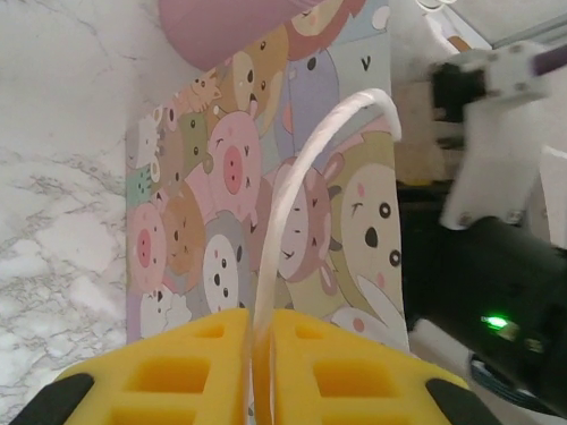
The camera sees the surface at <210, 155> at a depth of 0.253 m.
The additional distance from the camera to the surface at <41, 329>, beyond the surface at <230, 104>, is 0.078 m.
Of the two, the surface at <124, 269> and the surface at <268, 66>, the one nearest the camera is the surface at <268, 66>.
